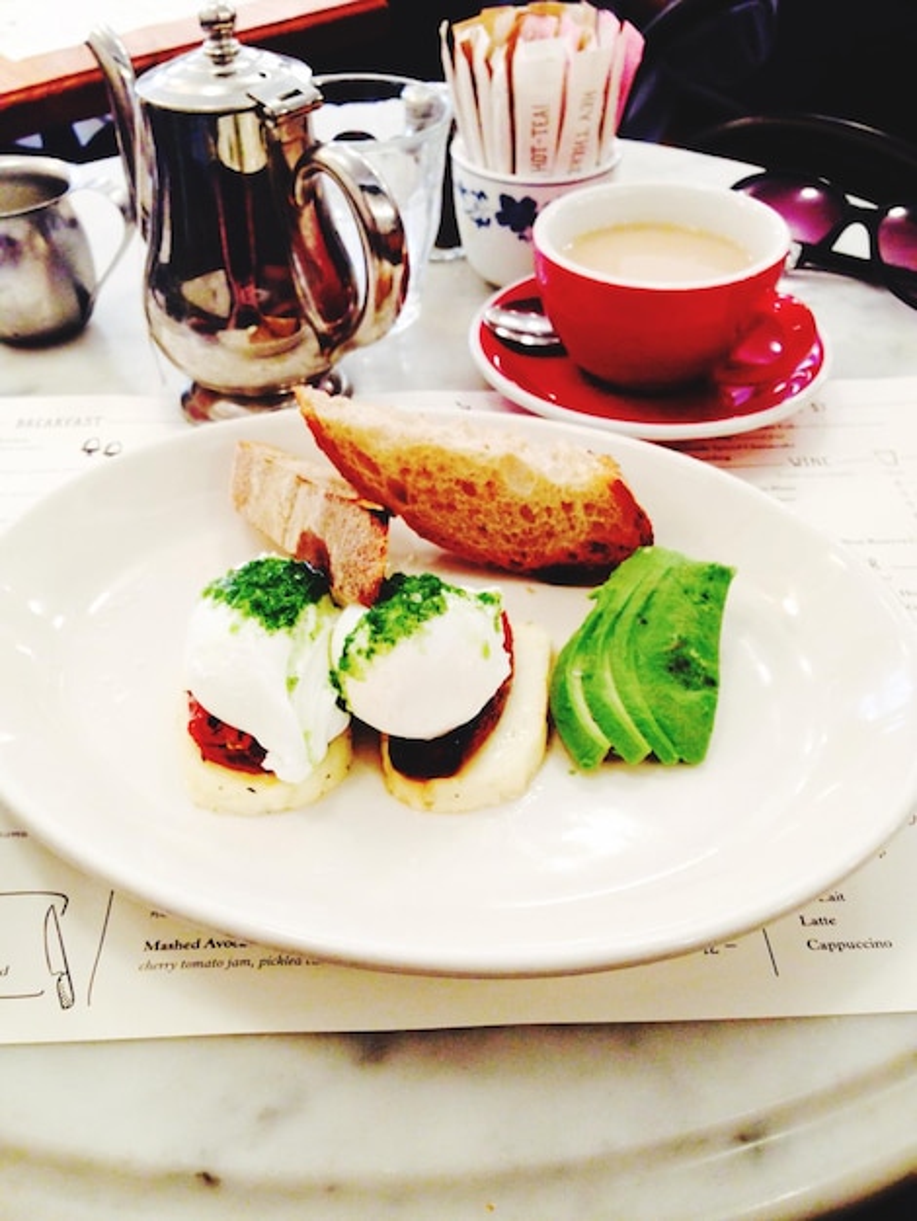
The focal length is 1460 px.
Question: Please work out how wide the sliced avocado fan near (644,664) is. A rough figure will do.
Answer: My estimate is 5 centimetres.

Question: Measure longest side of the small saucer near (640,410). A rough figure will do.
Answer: Roughly 13 centimetres at its longest.

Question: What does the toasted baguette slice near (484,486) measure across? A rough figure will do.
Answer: Around 5 centimetres across.

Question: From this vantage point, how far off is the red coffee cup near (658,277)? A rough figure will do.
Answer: Depth: 61 centimetres.

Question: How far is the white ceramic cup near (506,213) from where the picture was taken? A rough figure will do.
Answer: The white ceramic cup near (506,213) sits about 66 centimetres away.

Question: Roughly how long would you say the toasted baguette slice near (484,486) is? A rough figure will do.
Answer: 13 centimetres, roughly.

